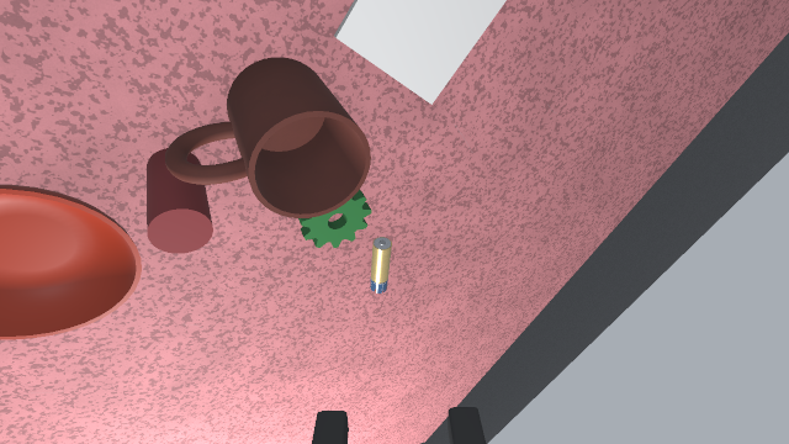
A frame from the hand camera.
right of the claw: the mug? no
Give me the in-plane correction for aiming the gripper at the tile. The gripper is lined up with the tile once it moves 1.8 cm to the right and 7.4 cm up.
How far must the end effector move forward until its tips are level with the mug? Only counting the approach direction, the mug is forward of the fingertip plane by 20.3 cm.
What's the approach distance from the fingertips to the tile? For the fingertips to be even with the tile, the arm must advance 22.9 cm.
from the fingertips, is the gear under 50 cm away yes
Would the gripper still be short of the cylinder after advancing 10 cm in the direction it points? yes
